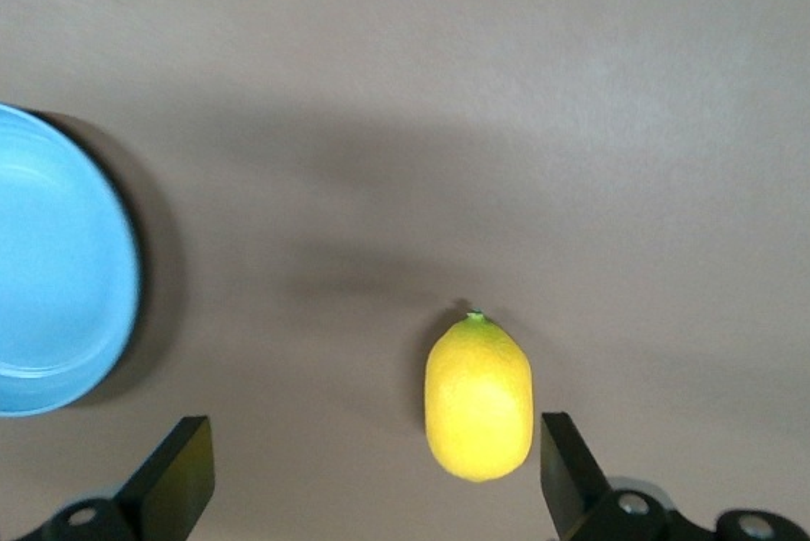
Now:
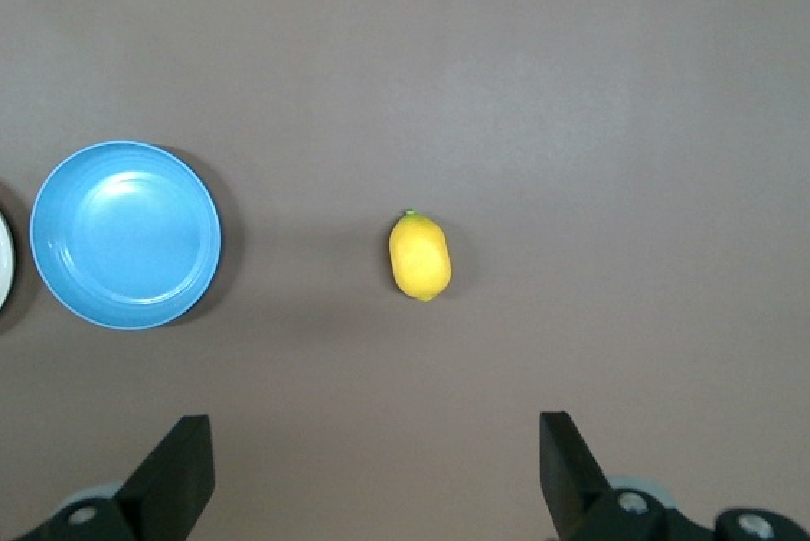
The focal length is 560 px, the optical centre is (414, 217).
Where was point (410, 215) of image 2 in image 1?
[473, 324]
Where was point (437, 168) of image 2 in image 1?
[538, 232]
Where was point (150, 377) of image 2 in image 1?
[36, 467]
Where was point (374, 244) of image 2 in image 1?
[403, 342]
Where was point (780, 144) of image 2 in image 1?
out of view
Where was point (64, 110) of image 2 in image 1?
out of view
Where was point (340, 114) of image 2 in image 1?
[380, 109]
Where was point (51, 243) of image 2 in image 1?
out of view
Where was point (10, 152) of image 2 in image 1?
out of view
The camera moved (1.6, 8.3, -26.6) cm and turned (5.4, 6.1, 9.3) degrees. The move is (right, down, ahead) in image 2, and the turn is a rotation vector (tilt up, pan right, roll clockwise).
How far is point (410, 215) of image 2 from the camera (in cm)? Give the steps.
Same point in image 1: (473, 324)
Lens distortion: small
Without the rotation = (473, 324) rotated by (-5.4, -6.1, -9.3) degrees = (435, 372)
Disparity in y = 372 - 215 = 157 px
Pixels from centre = 372 - 217 = 155 px
Depth = (focal length * move down - pixels from centre * move ahead) / disparity = (560 * 8.3 - 155 * (-26.6)) / 157 = (4648 - (-4123)) / 157 = 8771 / 157 = 55.9 cm
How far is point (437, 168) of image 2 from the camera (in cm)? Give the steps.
Same point in image 1: (538, 232)
Lens distortion: small
Without the rotation = (538, 232) rotated by (-5.4, -6.1, -9.3) degrees = (482, 269)
Disparity in y = 269 - 168 = 101 px
Pixels from centre = 269 - 217 = 52 px
Depth = (focal length * move down - pixels from centre * move ahead) / disparity = (560 * 8.3 - 52 * (-26.6)) / 101 = (4648 - (-1383.2)) / 101 = 6031.2 / 101 = 59.7 cm
